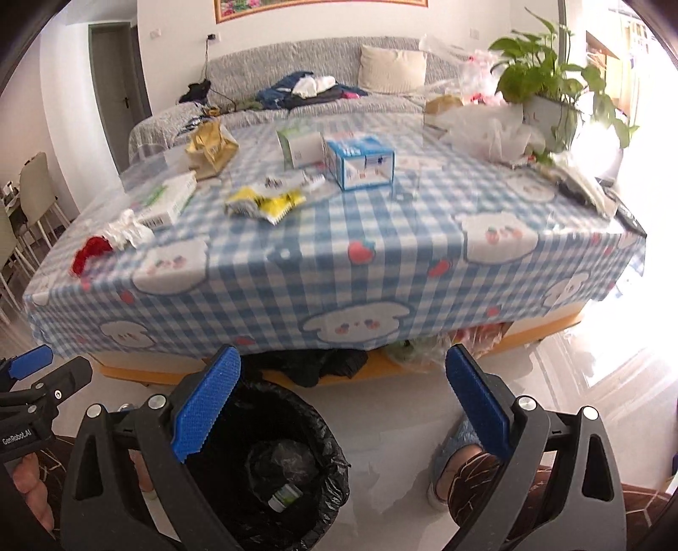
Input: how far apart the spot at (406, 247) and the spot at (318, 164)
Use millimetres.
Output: 215 millimetres.
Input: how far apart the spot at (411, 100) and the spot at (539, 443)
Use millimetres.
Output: 1533 millimetres.
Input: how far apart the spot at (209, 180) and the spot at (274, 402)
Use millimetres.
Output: 356 millimetres.
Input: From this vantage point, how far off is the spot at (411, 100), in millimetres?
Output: 1163 millimetres.
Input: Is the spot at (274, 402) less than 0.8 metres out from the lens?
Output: Yes.
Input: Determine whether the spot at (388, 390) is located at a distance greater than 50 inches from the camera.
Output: No.
